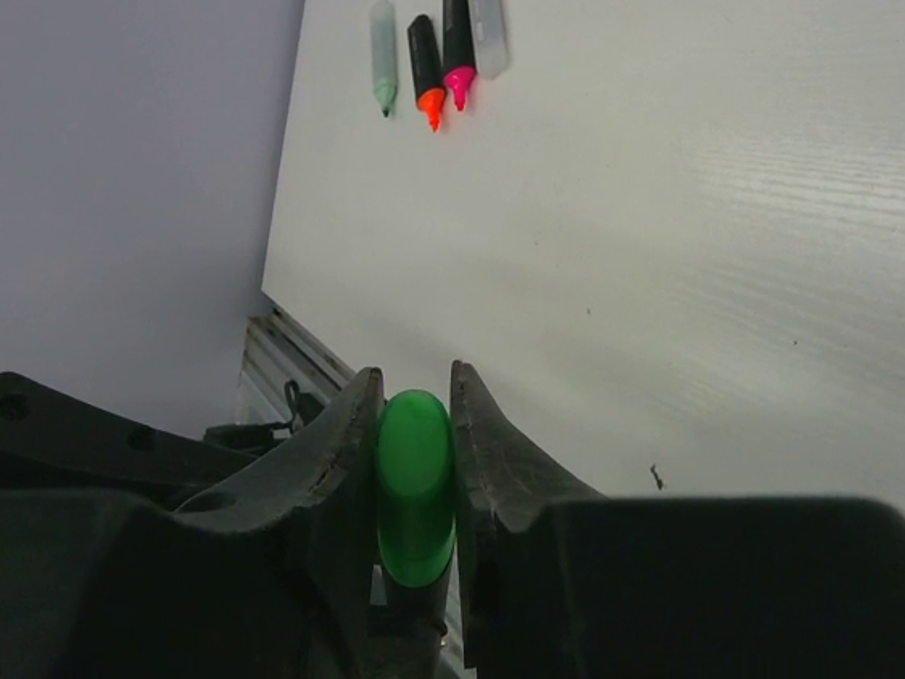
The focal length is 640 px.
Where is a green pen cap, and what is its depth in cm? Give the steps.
Position in the image: (414, 436)
Endpoints: (413, 391), (417, 586)
Size in the image = √((417 − 413)² + (586 − 391)²) = 195 px
Physical size ≈ 3.8 cm
Distance = focal length × physical size ÷ size in the image = 640 × 3.8 ÷ 195 = 12.5 cm
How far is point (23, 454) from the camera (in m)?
0.159
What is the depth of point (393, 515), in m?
0.121
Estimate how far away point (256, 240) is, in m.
0.767
